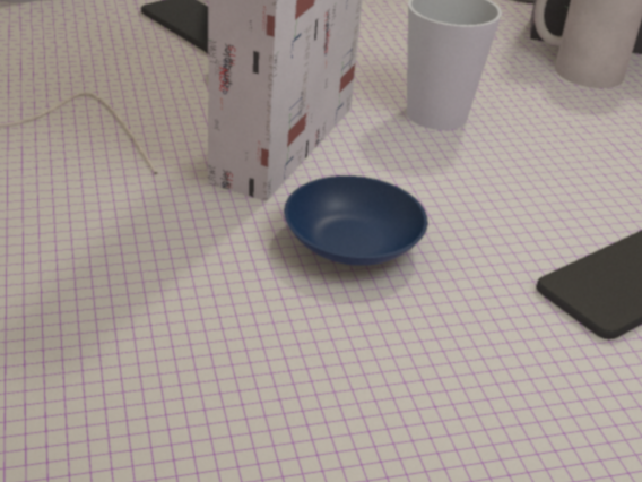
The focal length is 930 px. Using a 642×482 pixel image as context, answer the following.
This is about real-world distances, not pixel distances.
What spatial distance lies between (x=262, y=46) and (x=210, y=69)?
54mm

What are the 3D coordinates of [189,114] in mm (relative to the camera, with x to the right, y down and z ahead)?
(-127, -121, 887)

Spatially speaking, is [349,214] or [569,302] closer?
[569,302]

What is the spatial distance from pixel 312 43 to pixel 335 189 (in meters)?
0.12

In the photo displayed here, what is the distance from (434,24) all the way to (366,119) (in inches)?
4.77

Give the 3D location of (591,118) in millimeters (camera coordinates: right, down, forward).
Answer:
(271, -123, 939)

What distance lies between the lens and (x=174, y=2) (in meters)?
1.08

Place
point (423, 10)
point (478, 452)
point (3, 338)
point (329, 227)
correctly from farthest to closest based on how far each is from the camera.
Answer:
1. point (423, 10)
2. point (329, 227)
3. point (3, 338)
4. point (478, 452)

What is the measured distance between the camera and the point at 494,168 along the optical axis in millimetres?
847

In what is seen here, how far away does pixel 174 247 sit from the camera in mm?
717

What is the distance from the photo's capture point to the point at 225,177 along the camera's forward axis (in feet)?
2.56

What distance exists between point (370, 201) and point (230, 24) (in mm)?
184

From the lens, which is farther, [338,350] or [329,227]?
[329,227]

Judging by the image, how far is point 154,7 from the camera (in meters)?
1.07

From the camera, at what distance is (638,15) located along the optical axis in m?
0.96

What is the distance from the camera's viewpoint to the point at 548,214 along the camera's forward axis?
792 millimetres

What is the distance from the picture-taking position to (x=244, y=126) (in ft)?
2.44

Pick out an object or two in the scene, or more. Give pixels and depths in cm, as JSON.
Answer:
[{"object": "mug", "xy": [597, 23], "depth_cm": 95.6}, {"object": "cup", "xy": [447, 54], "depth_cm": 84.1}, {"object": "phone", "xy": [632, 281], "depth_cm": 71.2}]
